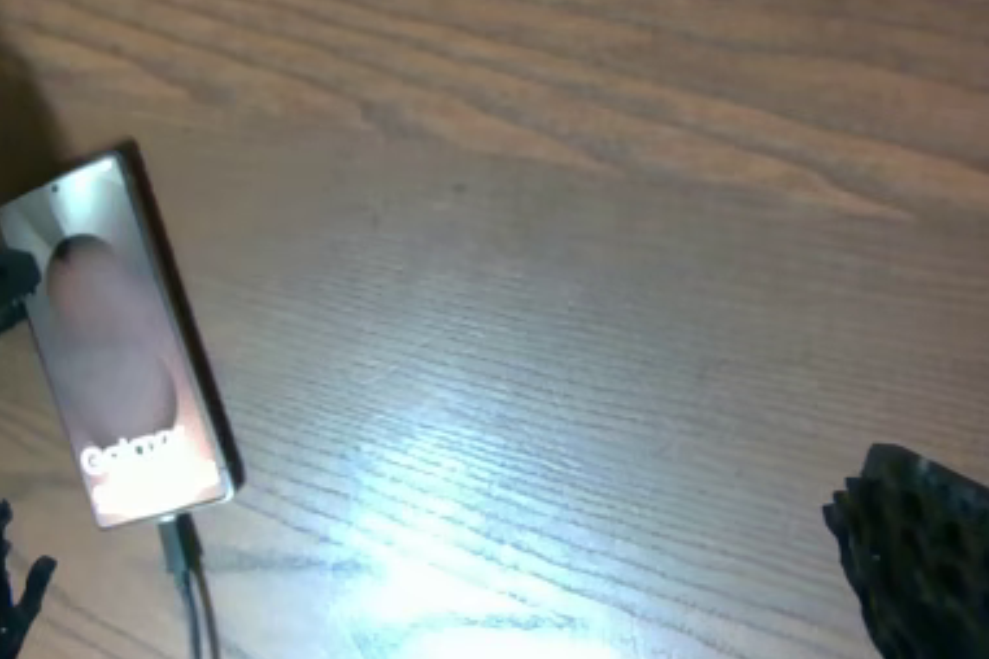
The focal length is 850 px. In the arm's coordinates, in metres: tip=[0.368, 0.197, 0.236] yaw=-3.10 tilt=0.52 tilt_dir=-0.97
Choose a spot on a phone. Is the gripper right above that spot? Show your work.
Phone: pixel (128, 372)
Spot straight below the gripper: (579, 335)
Offset right in the picture ≈ -0.199 m
Offset up in the picture ≈ -0.023 m
Picture right, in the arm's axes = (cos(yaw), sin(yaw)) = (cos(-3.10), sin(-3.10)) = (-0.999, -0.042)
Picture up, in the arm's axes = (-sin(yaw), cos(yaw)) = (0.042, -0.999)
Move = offset right × picture right + offset up × picture up = -0.199 × (-0.999, -0.042) + (-0.023) × (0.042, -0.999) = (0.198, 0.031) m
Goal = tip + move = (0.368, 0.197) + (0.198, 0.031) = (0.566, 0.228) m
Distance to move = √(0.198² + 0.031²) = 0.200 m
Lined up (within 0.02 m)? 0.200 ≥ 0.02, so no
